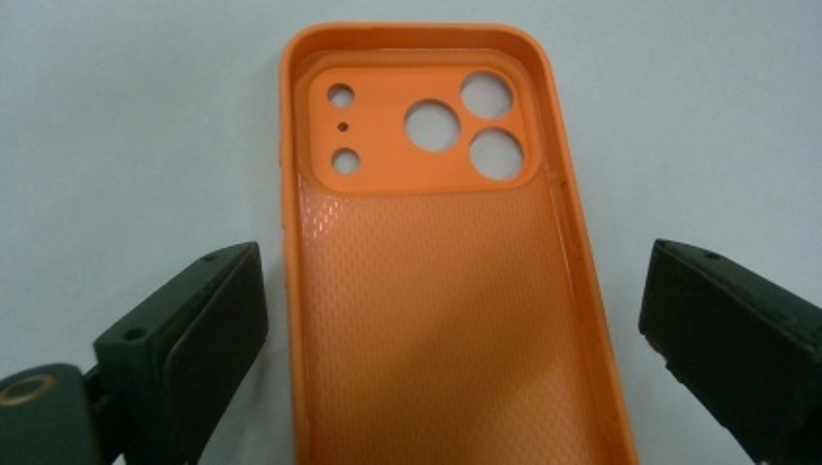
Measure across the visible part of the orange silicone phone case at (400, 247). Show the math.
Actual size ≈ 8.0 cm
Opposite edges: (286, 254), (586, 238)
Size in pixels = sqrt((586 - 286)^2 + (254 - 238)^2) = 300 px
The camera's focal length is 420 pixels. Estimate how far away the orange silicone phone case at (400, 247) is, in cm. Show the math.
Depth = focal length * actual size / size in pixels = 420 * 8.0 / 300 = 11.2 cm
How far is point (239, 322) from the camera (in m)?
0.078
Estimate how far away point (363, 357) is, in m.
0.104
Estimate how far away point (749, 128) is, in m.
0.145
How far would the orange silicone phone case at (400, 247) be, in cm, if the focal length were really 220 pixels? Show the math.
Depth = focal length * actual size / size in pixels = 220 * 8.0 / 300 = 5.9 cm
